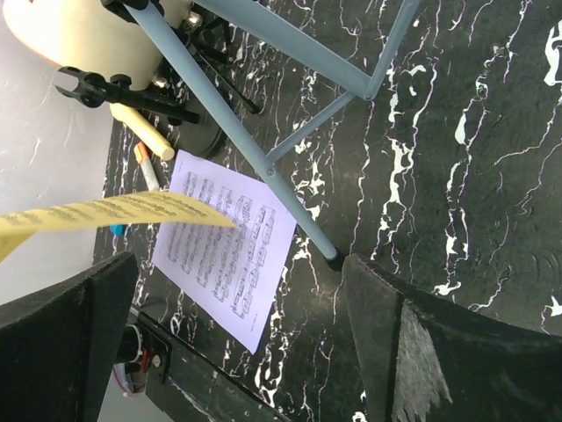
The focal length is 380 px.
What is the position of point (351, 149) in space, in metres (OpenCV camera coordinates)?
(0.076, -0.067, 0.417)

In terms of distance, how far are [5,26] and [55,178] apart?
0.305 meters

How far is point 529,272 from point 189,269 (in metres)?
0.452

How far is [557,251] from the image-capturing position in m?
0.291

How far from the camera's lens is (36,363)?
77 millimetres

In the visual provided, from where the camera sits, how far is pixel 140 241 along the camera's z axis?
0.714 meters

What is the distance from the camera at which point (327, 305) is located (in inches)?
16.47

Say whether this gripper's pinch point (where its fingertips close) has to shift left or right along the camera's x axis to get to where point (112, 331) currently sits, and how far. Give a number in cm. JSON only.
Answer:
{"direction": "left", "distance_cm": 3.8}

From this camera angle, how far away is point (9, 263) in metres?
0.759

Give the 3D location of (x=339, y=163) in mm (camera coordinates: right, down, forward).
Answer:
(64, -53, 426)

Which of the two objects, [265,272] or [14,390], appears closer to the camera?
[14,390]

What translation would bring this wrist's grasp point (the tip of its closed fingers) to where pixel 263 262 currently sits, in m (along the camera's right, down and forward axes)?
(-0.006, 0.047, 0.341)

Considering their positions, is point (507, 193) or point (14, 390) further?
point (507, 193)

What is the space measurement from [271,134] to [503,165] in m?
0.272

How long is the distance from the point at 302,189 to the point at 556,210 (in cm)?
24.5

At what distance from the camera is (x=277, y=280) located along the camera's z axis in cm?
47.1

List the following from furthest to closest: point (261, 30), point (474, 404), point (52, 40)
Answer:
1. point (52, 40)
2. point (261, 30)
3. point (474, 404)

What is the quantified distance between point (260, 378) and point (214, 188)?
27.4 centimetres

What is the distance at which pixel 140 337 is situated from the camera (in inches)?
25.72

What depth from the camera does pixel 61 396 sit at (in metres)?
0.088

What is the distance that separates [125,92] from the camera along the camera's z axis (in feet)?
1.589

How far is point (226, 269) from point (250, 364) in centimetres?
13.1

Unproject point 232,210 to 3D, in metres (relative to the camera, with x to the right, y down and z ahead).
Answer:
(-0.070, -0.001, 0.541)

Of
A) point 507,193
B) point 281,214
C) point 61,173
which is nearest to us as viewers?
point 507,193

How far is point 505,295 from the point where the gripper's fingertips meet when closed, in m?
0.257

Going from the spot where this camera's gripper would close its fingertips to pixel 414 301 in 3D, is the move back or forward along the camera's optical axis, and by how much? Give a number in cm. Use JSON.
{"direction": "back", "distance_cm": 5.4}

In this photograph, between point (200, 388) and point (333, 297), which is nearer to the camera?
point (333, 297)
